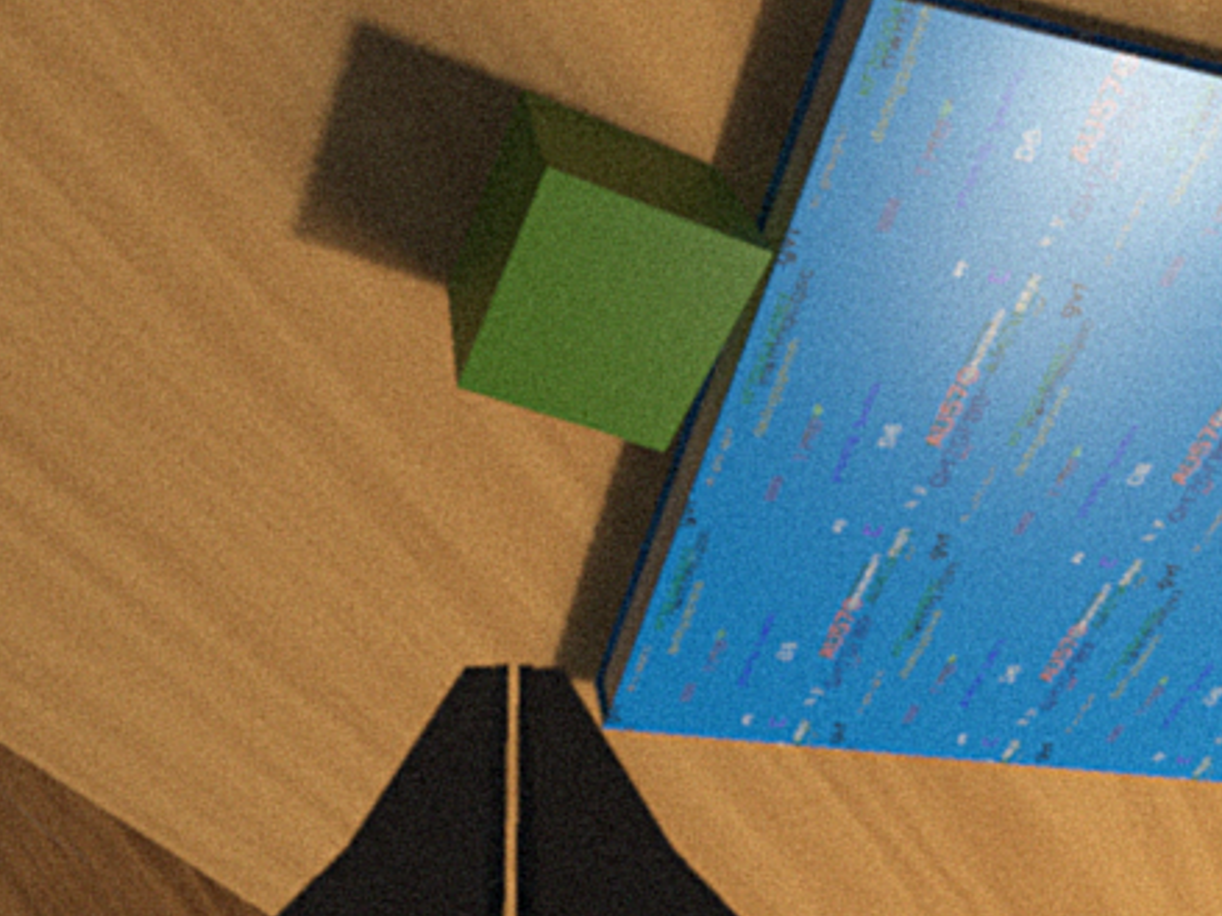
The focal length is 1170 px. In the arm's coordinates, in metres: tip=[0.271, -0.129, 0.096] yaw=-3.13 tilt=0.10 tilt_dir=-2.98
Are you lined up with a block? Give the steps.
Block: pixel (599, 274)
Going straight down, the gripper lands at: (454, 230)
Offset right in the picture: about 0.021 m
Offset up in the picture: about 0.009 m, ignoring height (the point only appears below the landing spot because of the viewpoint)
Picture right, in the arm's axes = (cos(yaw), sin(yaw)) = (cos(-3.13), sin(-3.13)) = (-1.000, -0.012)
Picture up, in the arm's axes = (-sin(yaw), cos(yaw)) = (0.012, -1.000)
Move = offset right * picture right + offset up * picture up = 0.021 * (-1.000, -0.012) + 0.009 * (0.012, -1.000) = (-0.021, -0.009) m
Goal = tip + move = (0.271, -0.129) + (-0.021, -0.009) = (0.250, -0.138) m
Distance to move = sqrt((-0.021)^2 + (-0.009)^2) = 0.023 m
Lined up (within 0.02 m)? 0.023 >= 0.02, so no
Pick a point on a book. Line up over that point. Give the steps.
Book: pixel (1059, 421)
Going straight down, the gripper lands at: (454, 230)
Offset right in the picture: about 0.122 m
Offset up in the picture: about -0.035 m
Picture right, in the arm's axes = (cos(yaw), sin(yaw)) = (cos(-3.13), sin(-3.13)) = (-1.000, -0.012)
Picture up, in the arm's axes = (-sin(yaw), cos(yaw)) = (0.012, -1.000)
Move = offset right * picture right + offset up * picture up = 0.122 * (-1.000, -0.012) + (-0.035) * (0.012, -1.000) = (-0.122, 0.034) m
Goal = tip + move = (0.271, -0.129) + (-0.122, 0.034) = (0.149, -0.095) m
Distance to move = sqrt((-0.122)^2 + 0.034^2) = 0.127 m
Lined up before moving (within 0.02 m)? 0.127 >= 0.02, so no
